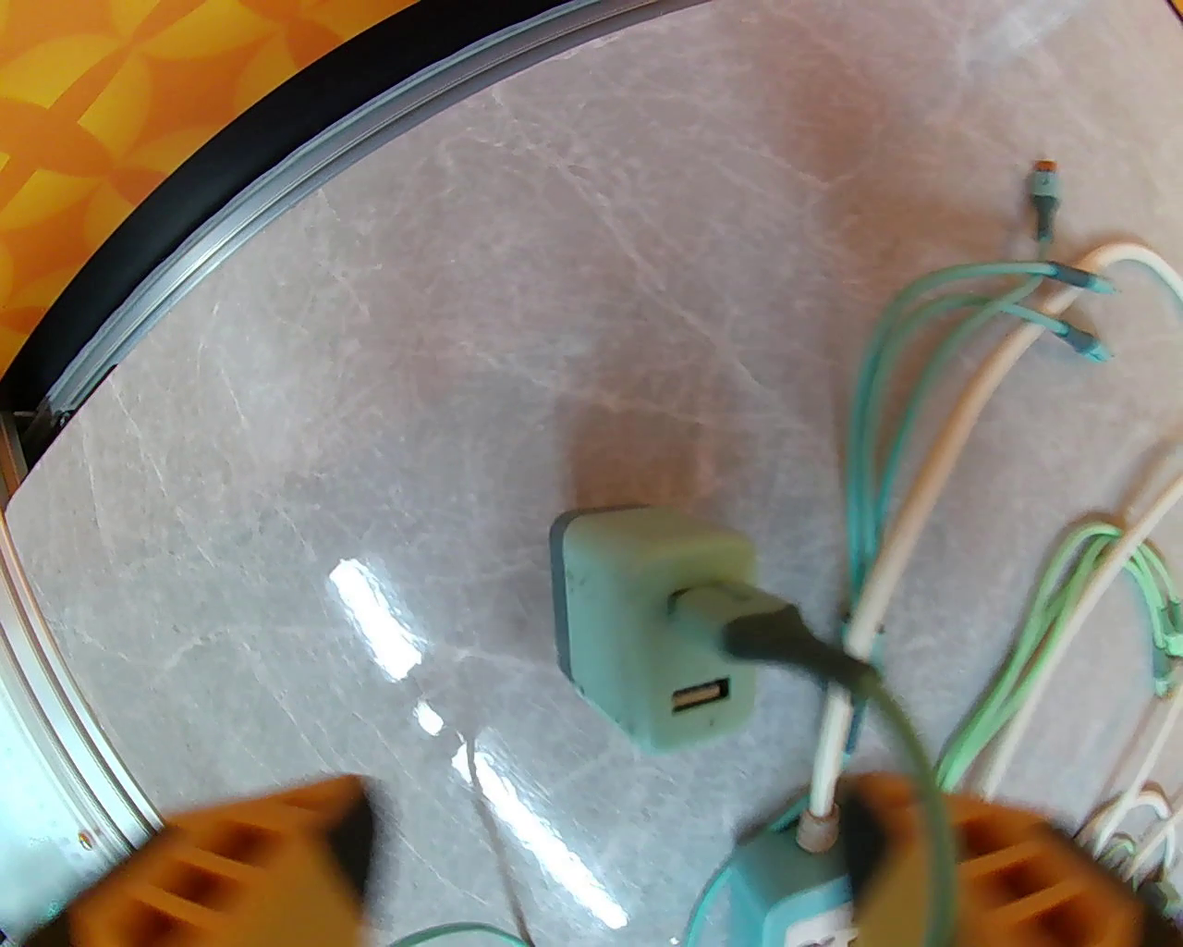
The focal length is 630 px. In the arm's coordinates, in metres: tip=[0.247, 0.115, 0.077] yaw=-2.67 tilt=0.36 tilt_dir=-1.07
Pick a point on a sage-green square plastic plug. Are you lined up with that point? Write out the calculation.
Sage-green square plastic plug: pixel (667, 688)
Spot straight below the gripper: (562, 647)
Offset right in the picture: about 0.020 m
Offset up in the picture: about 0.008 m (measured in the arm's xy plane; from this camera angle, the point appears below the landing spot)
Picture right, in the arm's axes = (cos(yaw), sin(yaw)) = (cos(-2.67), sin(-2.67)) = (-0.891, -0.454)
Picture up, in the arm's axes = (-sin(yaw), cos(yaw)) = (0.454, -0.891)
Move = offset right * picture right + offset up * picture up = 0.020 * (-0.891, -0.454) + 0.008 * (0.454, -0.891) = (-0.014, -0.016) m
Goal = tip + move = (0.247, 0.115) + (-0.014, -0.016) = (0.233, 0.099) m
Length of the move = sqrt((-0.014)^2 + (-0.016)^2) = 0.021 m
Lined up (within 0.02 m)? 0.021 >= 0.02, so no
